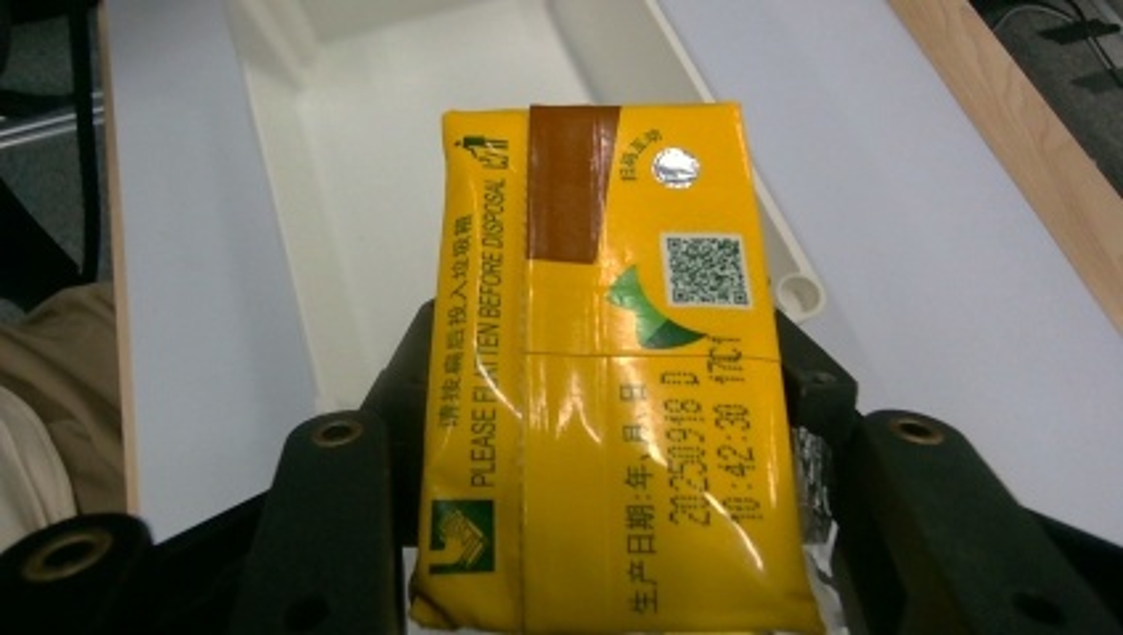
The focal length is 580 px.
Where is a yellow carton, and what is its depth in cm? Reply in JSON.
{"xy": [610, 522], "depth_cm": 6.8}
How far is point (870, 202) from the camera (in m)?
0.327
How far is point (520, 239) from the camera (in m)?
0.081
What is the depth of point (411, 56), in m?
0.358
